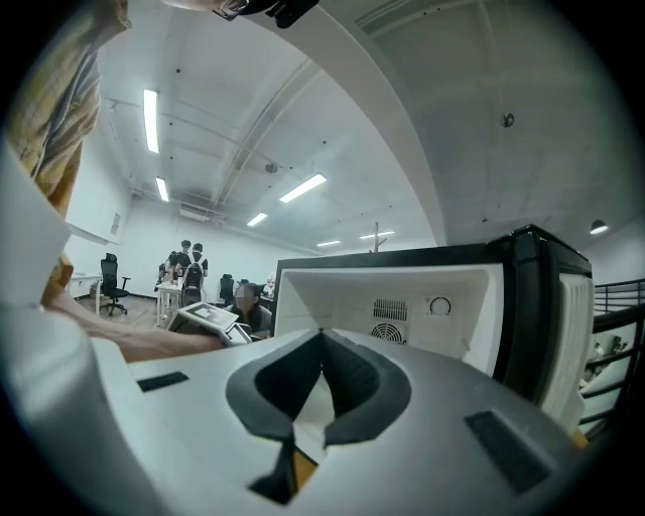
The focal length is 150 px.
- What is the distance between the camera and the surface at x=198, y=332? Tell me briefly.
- 0.4 feet from the camera.
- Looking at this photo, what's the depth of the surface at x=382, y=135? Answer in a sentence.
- Its depth is about 2.6 feet.
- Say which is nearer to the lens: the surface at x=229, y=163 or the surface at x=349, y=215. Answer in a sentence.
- The surface at x=229, y=163 is nearer.
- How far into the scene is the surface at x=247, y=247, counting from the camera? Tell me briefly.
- About 16.9 feet.
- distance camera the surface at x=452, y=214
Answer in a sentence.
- That's 10.9 feet.
